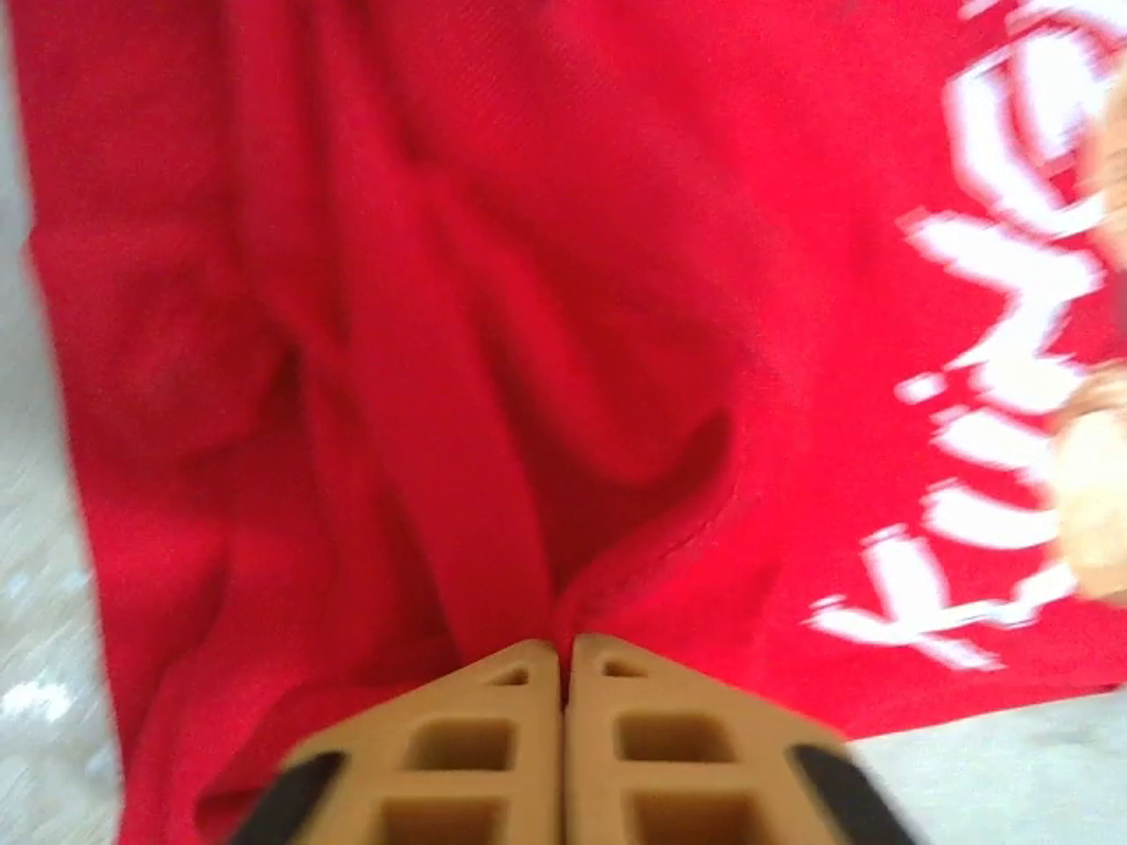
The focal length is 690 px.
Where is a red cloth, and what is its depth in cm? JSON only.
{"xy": [483, 324], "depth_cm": 11.1}
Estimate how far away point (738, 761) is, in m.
0.062
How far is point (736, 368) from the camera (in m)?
0.113
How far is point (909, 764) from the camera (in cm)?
21.3
